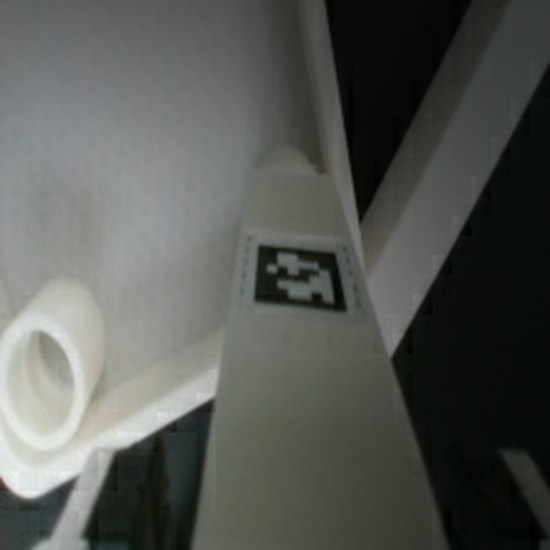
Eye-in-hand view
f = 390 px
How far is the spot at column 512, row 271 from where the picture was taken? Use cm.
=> Roughly 19 centimetres from the viewpoint.
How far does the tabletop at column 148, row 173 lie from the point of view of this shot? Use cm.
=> Its depth is about 17 centimetres.
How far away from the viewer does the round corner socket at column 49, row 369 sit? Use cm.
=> Looks like 18 centimetres.
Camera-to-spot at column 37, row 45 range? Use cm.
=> About 16 centimetres.
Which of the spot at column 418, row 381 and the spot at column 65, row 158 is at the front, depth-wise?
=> Should be the spot at column 65, row 158.
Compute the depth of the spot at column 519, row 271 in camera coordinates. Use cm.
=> I'd estimate 19 centimetres.
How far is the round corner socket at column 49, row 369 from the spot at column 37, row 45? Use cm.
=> The distance is about 8 centimetres.
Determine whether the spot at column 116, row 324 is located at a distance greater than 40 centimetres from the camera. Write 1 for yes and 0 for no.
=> 0
